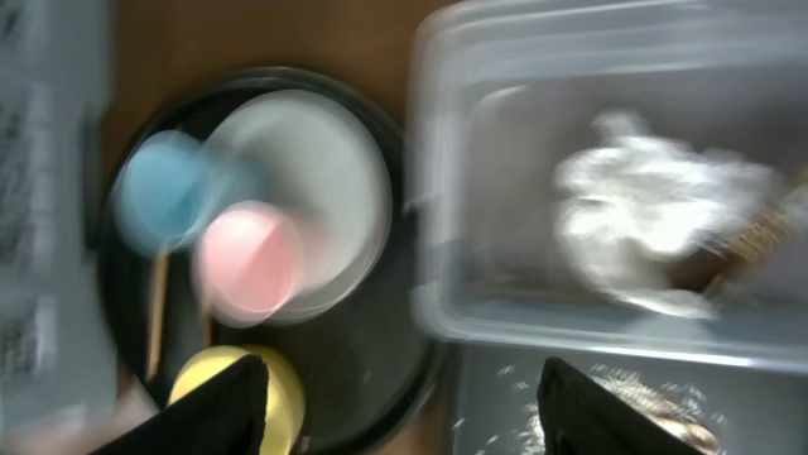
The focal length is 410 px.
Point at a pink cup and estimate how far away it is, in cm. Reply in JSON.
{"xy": [259, 258], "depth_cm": 28.2}
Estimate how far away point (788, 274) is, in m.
0.275
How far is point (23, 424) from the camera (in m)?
0.361
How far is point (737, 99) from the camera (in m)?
0.278
